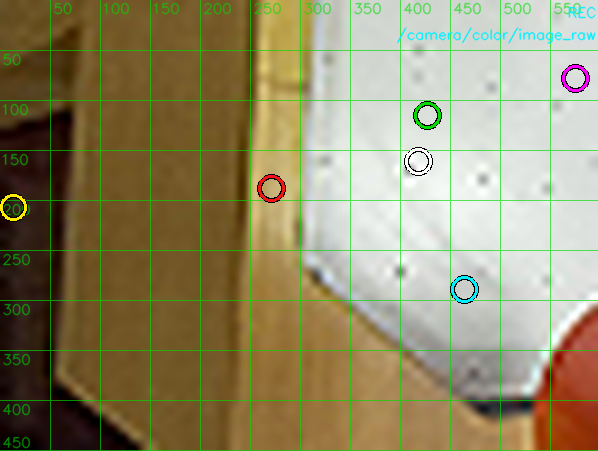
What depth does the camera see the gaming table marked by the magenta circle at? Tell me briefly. 9.5 in or so.
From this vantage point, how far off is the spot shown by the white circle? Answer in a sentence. It's roughly 8.5 in from the lens.
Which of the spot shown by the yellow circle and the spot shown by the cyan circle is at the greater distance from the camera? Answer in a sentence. The more distant is the spot shown by the yellow circle.
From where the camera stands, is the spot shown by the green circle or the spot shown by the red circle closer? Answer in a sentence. That would be the spot shown by the red circle.
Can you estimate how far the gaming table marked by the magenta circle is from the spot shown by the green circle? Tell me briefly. Somewhere around 2.3 in.
